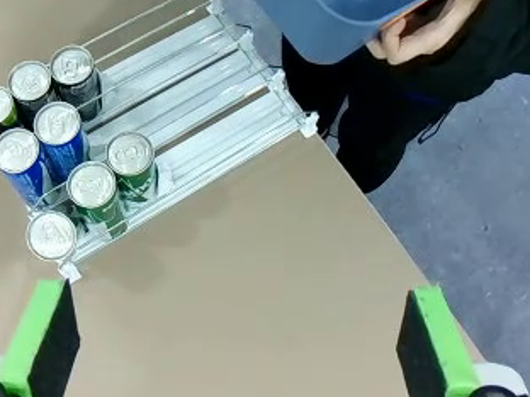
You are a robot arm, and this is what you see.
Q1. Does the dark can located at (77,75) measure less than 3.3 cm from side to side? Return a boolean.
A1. false

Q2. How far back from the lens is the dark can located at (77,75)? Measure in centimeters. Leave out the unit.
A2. 69.1

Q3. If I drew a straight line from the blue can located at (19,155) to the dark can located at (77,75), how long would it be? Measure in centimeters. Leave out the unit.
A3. 12.0

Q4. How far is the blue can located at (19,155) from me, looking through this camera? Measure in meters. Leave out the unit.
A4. 0.628

